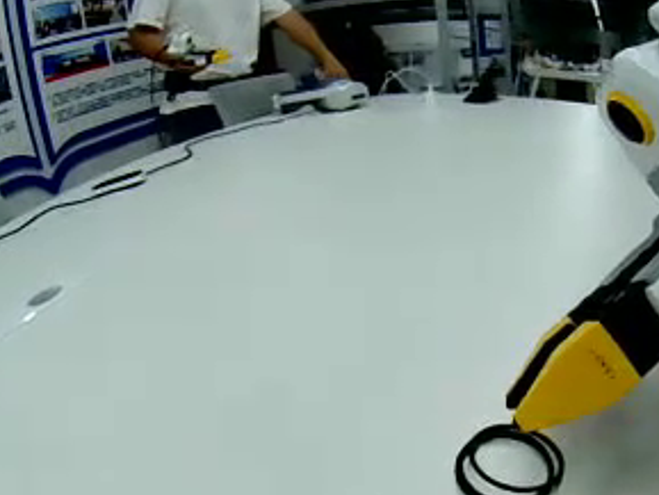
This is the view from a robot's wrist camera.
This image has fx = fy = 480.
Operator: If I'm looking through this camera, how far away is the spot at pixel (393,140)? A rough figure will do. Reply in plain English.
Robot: 86 cm.
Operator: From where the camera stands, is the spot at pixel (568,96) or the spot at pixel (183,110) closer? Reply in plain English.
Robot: The spot at pixel (183,110) is closer to the camera.
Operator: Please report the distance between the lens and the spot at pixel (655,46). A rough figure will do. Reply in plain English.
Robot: Estimated at 16 cm.
